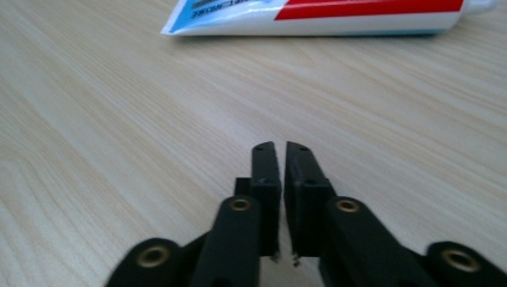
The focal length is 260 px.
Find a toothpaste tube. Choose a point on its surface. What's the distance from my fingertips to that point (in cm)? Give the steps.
Where the fingertips would meet: at (273, 158), depth ≈ 11.2 cm
Toothpaste tube: at (201, 17), depth ≈ 17.8 cm
Ahead = object depth - fingertip depth = 17.8 - 11.2 = 6.6 cm
Right of the fingertips ≈ -4.4 cm
Down from the fingertips ≈ -9.3 cm
Total distance = sqrt(ahead^2 + right^2 + down^2) = sqrt(6.6^2 + (-4.4)^2 + (-9.3)^2) = 12.2 cm
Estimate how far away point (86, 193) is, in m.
0.13
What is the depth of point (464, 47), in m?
0.17
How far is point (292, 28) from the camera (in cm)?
17.2
